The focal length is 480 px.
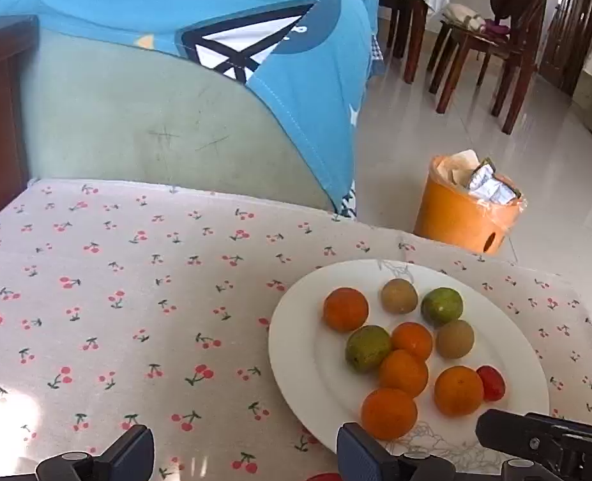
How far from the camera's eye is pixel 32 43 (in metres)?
0.371

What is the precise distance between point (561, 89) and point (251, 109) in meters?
4.547

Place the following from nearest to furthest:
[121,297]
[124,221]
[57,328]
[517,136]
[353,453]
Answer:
[353,453] < [57,328] < [121,297] < [124,221] < [517,136]

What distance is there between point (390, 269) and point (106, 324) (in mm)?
226

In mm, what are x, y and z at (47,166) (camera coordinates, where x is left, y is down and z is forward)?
(253, -85, 447)

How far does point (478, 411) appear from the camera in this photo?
28.9 centimetres

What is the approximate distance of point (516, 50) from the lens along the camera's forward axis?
1.963 m

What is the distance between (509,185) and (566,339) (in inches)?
19.29

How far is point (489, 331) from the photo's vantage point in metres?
0.352

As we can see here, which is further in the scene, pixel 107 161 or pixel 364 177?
pixel 364 177

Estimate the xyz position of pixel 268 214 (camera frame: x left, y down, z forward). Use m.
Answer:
(0.025, -0.024, 0.440)

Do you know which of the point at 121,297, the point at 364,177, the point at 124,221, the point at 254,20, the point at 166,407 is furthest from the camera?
the point at 364,177

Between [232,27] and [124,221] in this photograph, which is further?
[124,221]

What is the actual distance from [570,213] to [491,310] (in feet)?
4.762

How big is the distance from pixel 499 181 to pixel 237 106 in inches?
23.43

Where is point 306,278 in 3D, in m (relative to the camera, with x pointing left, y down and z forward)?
(-0.008, 0.029, 0.359)

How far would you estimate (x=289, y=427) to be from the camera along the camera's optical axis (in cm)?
26.2

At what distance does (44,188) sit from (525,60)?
2.163 m

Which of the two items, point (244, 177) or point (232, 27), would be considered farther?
point (244, 177)

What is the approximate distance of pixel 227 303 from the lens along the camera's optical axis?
13.52 inches

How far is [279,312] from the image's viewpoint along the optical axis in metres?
0.324

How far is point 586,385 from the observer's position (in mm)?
335

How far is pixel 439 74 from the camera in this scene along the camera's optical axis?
233.1 cm
